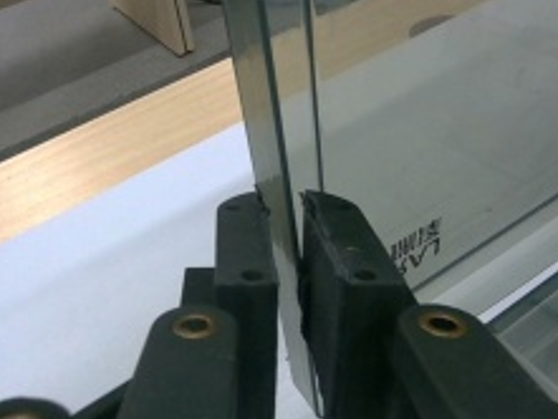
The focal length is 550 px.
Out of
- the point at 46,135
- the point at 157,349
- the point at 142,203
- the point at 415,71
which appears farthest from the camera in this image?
the point at 46,135

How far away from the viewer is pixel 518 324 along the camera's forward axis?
0.574 ft

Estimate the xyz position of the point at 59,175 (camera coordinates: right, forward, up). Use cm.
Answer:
(-13.2, 31.8, 2.0)

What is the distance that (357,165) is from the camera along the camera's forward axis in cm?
13.4

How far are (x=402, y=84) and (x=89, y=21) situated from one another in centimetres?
209.5

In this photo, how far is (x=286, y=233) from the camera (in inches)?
4.33

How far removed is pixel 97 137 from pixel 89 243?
116 mm

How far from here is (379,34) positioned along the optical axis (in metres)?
0.111

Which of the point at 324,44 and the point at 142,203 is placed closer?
the point at 324,44

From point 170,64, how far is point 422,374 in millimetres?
1717

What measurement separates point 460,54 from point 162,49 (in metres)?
1.738

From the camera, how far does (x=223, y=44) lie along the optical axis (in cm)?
171.0

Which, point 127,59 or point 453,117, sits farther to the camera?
point 127,59

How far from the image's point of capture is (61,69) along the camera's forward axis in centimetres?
172.9

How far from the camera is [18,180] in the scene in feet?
1.046

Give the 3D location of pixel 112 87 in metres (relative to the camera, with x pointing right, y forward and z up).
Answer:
(-0.504, 1.611, 0.370)

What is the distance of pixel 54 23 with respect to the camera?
1978 mm
